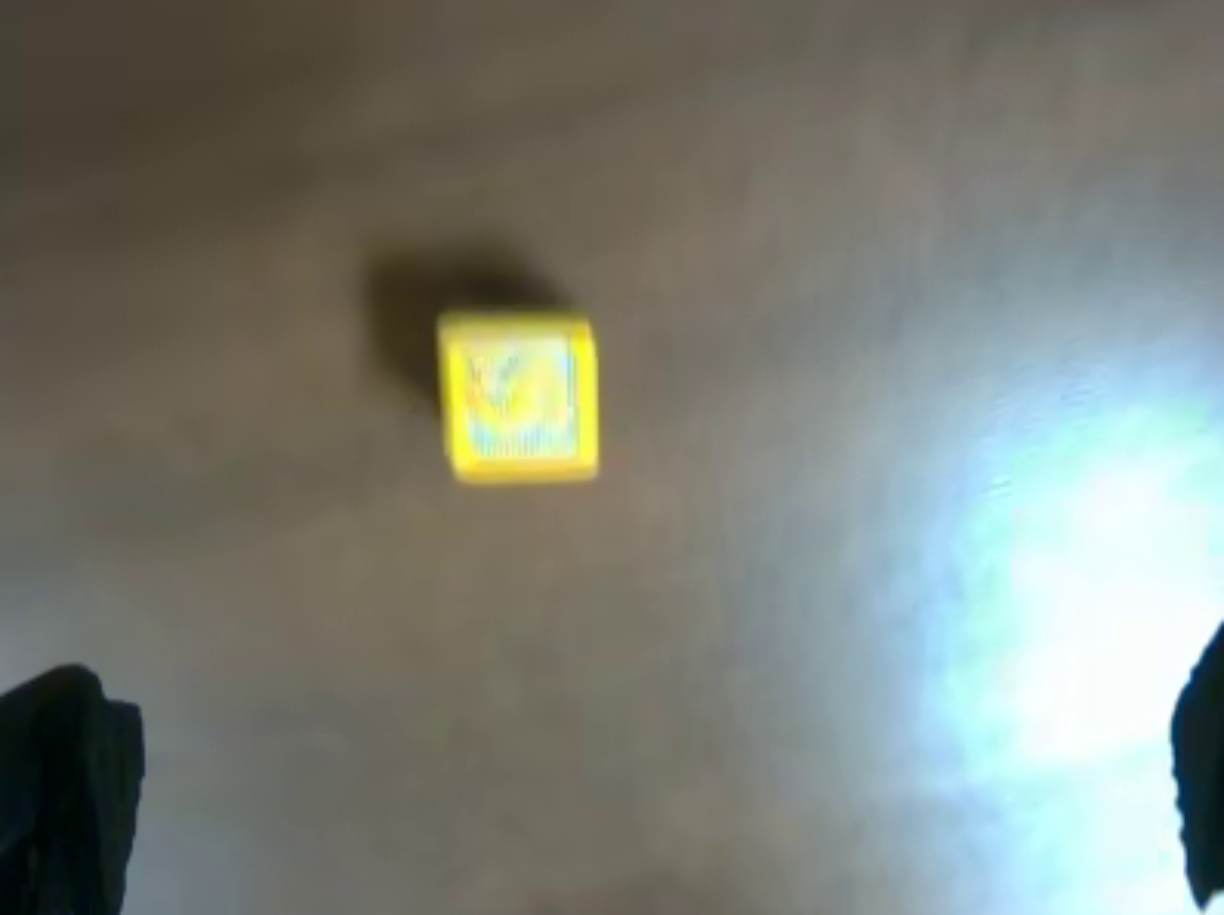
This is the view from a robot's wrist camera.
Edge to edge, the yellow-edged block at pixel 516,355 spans 32 mm.
